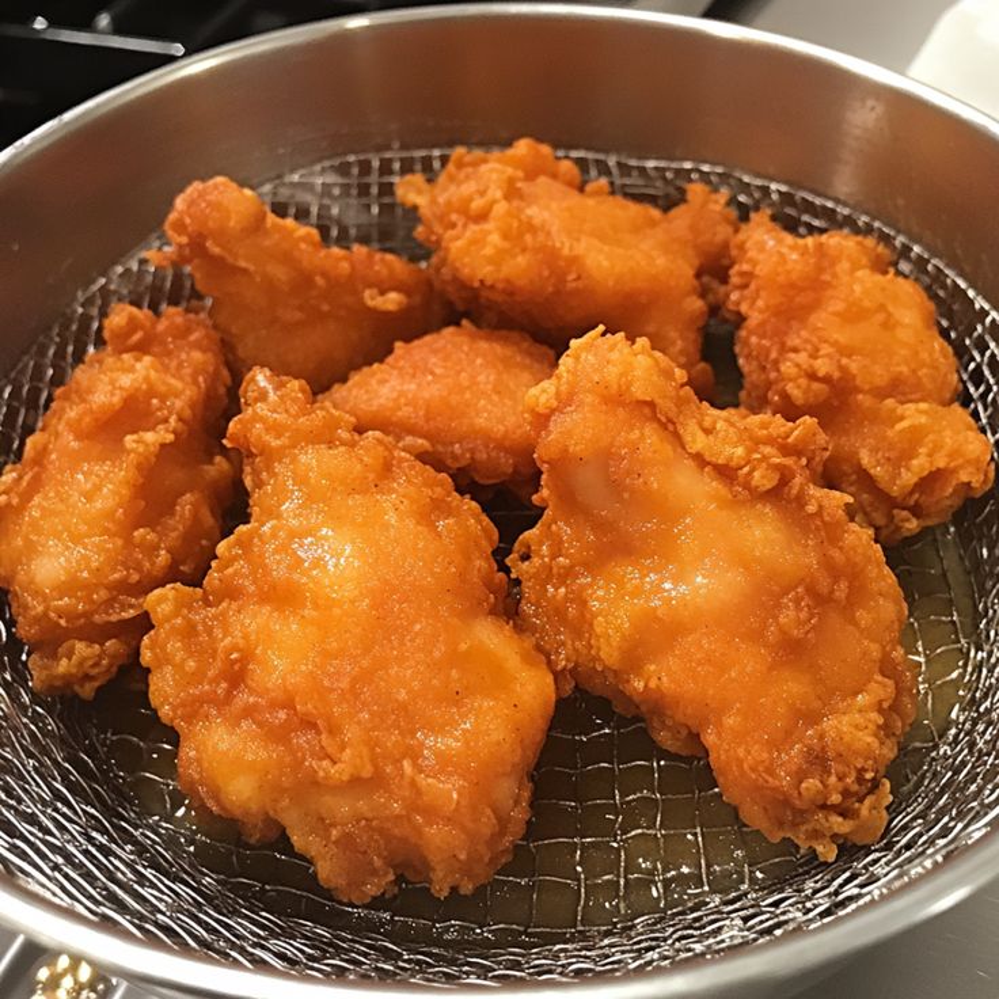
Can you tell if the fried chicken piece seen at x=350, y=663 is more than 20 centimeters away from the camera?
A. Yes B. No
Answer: A
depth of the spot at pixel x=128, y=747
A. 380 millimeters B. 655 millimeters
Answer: A
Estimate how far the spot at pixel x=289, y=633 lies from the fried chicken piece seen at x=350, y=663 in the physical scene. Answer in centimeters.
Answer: 1.4 centimeters
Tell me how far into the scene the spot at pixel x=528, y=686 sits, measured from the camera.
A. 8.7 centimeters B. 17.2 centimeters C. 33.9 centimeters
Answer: C
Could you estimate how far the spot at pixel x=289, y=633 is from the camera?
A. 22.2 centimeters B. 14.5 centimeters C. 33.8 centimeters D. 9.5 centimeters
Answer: C
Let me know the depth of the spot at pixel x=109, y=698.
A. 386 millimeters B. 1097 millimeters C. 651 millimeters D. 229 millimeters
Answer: A
